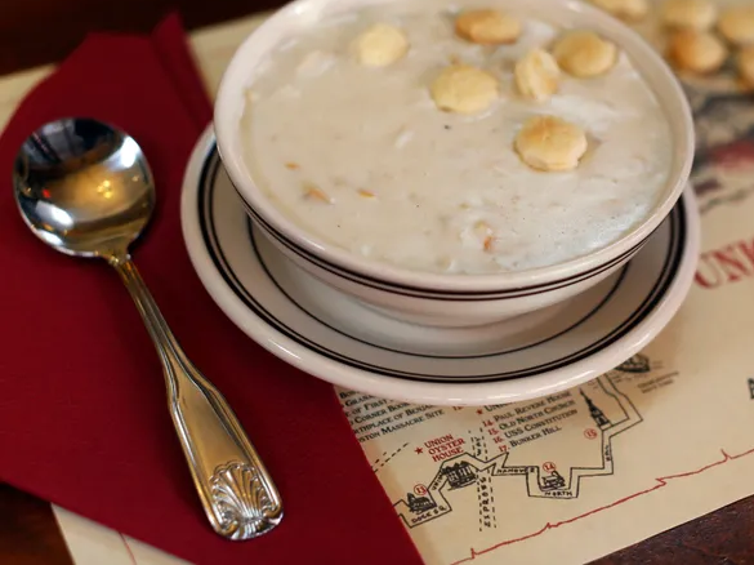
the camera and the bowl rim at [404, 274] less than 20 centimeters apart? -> No
